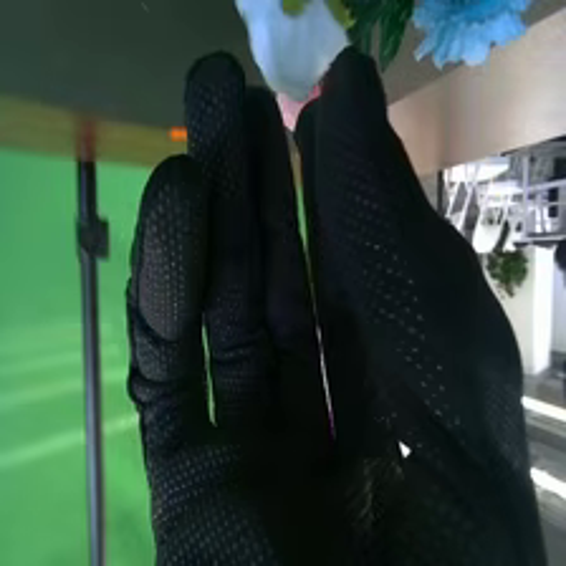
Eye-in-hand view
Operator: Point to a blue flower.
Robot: x=468, y=29
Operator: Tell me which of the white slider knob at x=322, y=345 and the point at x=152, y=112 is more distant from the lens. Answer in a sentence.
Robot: The camera can't see the white slider knob from here.
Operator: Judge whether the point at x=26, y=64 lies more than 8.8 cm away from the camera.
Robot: Yes
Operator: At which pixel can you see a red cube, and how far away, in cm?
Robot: I don't see any red cube in this image.
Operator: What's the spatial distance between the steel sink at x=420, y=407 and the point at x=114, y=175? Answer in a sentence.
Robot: I can't see the steel sink here.
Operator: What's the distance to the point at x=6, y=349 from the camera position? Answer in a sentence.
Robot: I'd say 90.3 cm.
